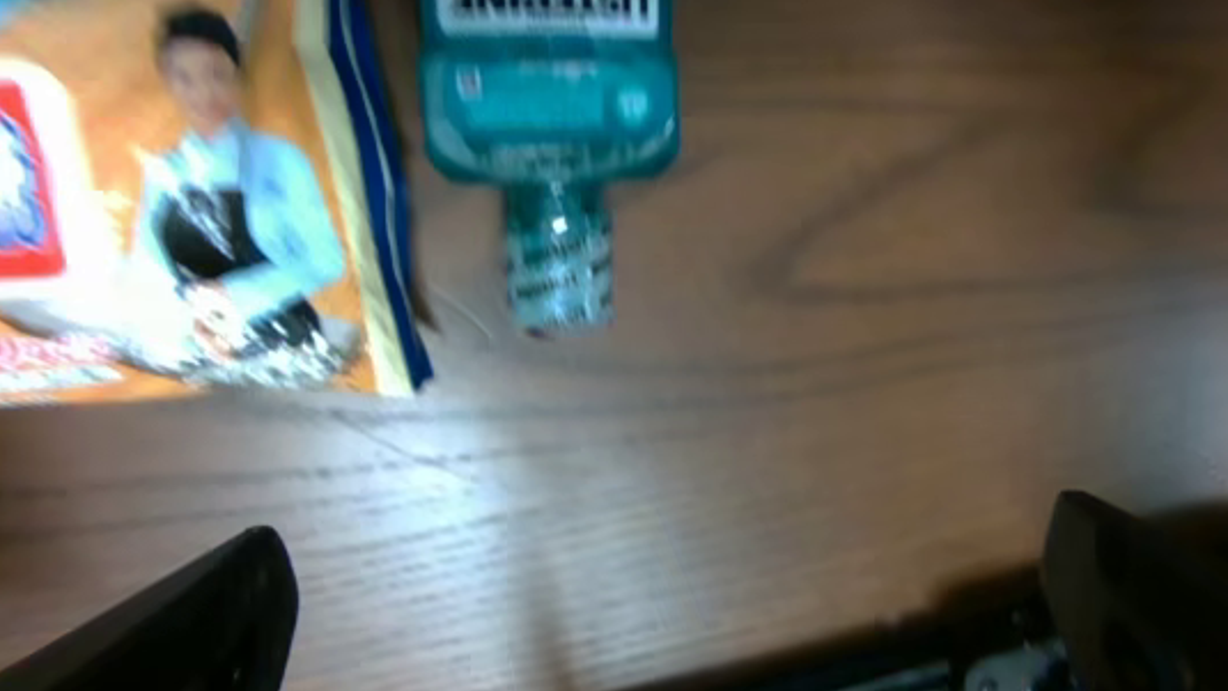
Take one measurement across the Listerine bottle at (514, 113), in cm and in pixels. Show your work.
Real span ≈ 6.6 cm
Opposite edges: (424, 116), (678, 109)
Span in the image = √((678 − 424)² + (116 − 109)²) = 254 px
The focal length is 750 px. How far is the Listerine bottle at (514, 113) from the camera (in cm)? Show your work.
Depth = focal length × real span ÷ span in the image = 750 × 6.6 ÷ 254 = 19.5 cm
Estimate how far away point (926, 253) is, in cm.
27.2
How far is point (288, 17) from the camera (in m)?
0.177
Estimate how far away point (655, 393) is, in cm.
25.9
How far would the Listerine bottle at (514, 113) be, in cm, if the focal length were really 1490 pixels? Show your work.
Depth = focal length × real span ÷ span in the image = 1490 × 6.6 ÷ 254 = 38.7 cm
